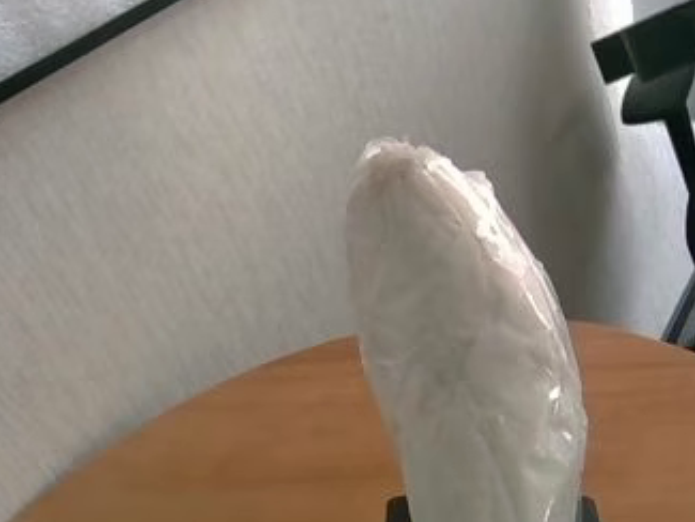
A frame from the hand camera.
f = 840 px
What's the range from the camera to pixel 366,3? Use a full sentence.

The distance between the lens and pixel 366,3 is 86.4 cm.

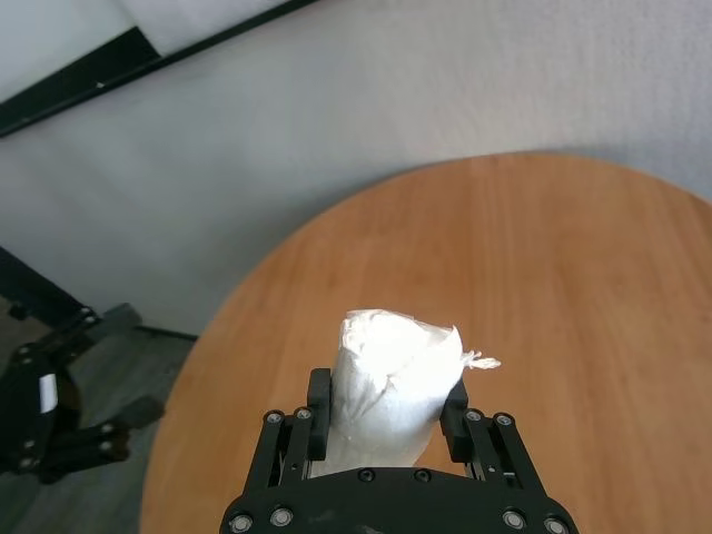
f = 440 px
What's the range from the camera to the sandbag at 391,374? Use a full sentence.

The distance between the lens and the sandbag at 391,374 is 14.0 cm.

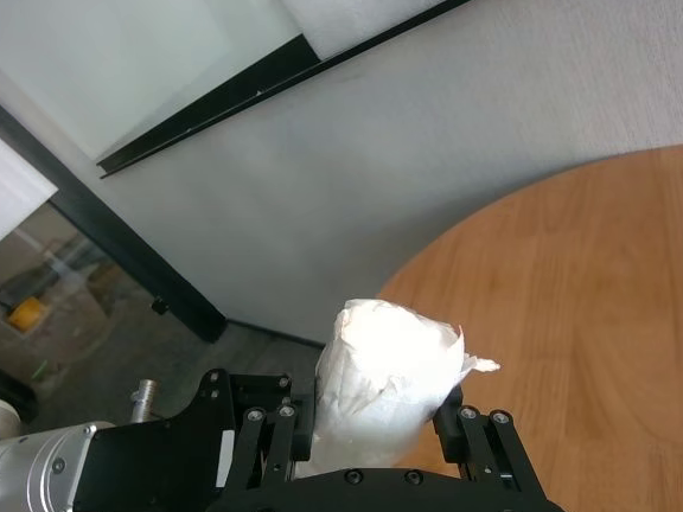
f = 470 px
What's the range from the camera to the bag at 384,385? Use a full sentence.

The distance between the lens and the bag at 384,385 is 15.3 cm.

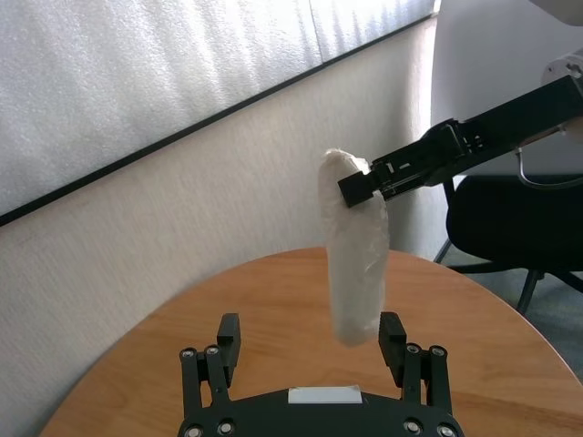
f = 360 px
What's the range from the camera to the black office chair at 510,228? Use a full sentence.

The distance between the lens and the black office chair at 510,228 is 98.9 cm.

